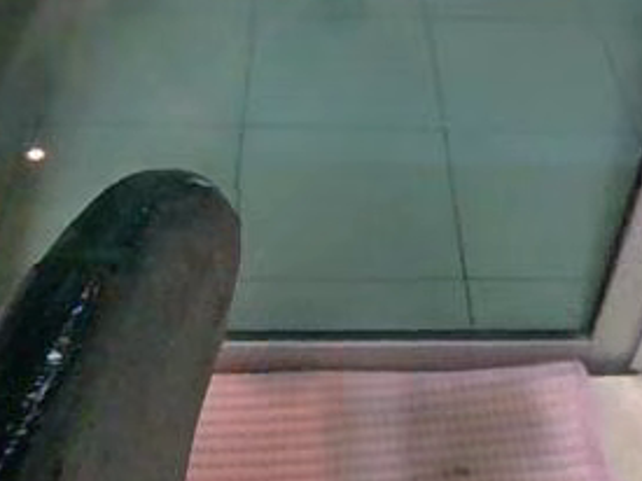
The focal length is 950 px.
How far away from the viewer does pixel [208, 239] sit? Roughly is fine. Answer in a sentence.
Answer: Pixel [208, 239] lies at roughly 9 centimeters from the camera.
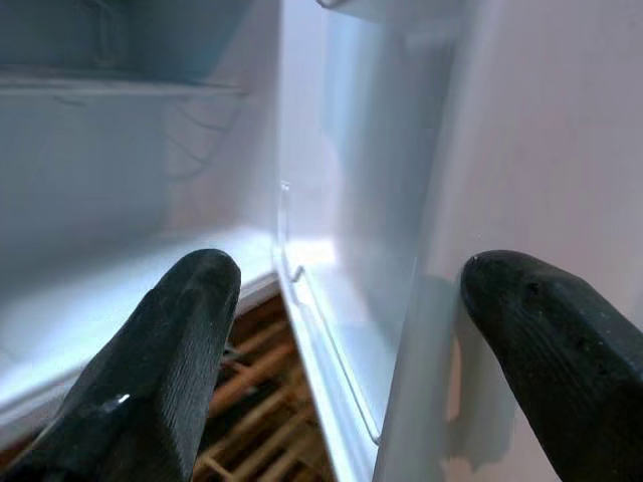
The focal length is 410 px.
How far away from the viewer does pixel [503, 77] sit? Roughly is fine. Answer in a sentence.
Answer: Pixel [503, 77] lies at roughly 9 centimeters from the camera.
